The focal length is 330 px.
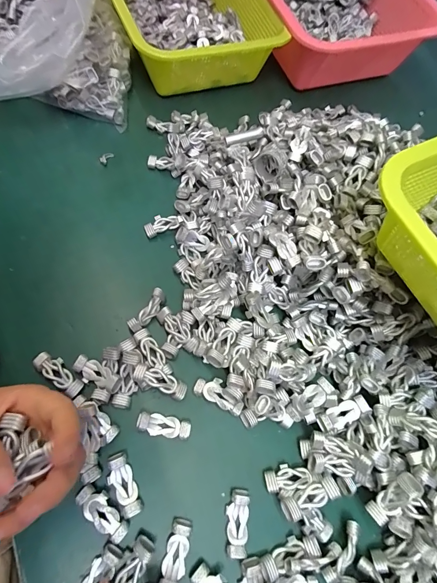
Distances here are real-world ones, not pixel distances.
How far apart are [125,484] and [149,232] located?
0.223 metres

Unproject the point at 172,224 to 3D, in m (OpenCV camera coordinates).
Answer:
(-0.048, -0.069, 0.340)

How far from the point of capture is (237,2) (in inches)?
20.92

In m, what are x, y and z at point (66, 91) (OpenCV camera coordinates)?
(-0.172, -0.225, 0.365)

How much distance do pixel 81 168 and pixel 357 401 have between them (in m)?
0.356

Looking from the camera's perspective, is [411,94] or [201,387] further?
[411,94]

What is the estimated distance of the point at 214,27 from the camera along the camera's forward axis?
1.386 feet

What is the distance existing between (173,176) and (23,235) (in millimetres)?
169

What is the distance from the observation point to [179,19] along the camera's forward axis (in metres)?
0.432

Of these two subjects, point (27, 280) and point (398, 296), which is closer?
point (398, 296)

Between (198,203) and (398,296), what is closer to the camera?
(398,296)

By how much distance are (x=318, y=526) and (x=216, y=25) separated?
545 millimetres

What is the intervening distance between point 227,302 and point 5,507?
205 millimetres

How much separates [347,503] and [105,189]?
0.368 meters

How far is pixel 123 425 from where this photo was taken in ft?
0.876

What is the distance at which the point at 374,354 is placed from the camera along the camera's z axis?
0.308m

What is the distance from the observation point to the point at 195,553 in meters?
0.243

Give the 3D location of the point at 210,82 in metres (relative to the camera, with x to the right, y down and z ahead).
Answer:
(-0.012, -0.265, 0.421)

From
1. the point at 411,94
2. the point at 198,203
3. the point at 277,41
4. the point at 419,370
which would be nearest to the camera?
the point at 419,370

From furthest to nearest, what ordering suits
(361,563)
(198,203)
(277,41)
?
(277,41) → (198,203) → (361,563)

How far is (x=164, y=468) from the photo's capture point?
0.858 ft

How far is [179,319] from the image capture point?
298mm

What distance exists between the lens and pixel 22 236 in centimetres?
31.9
